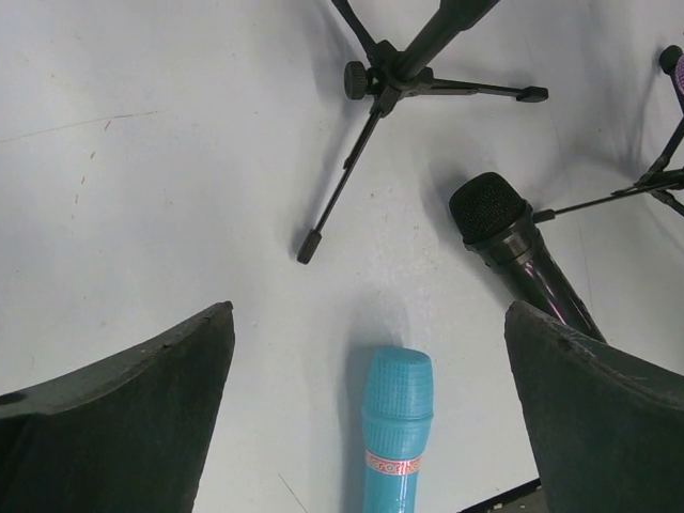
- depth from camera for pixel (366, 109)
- Looks like 0.305 m.
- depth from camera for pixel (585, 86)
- Looks like 0.342 m.
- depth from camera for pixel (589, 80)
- Looks like 0.342 m.
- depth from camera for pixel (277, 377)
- Looks like 0.296 m.
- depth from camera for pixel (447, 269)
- Looks like 0.319 m.
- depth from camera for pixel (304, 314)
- Looks like 0.299 m.
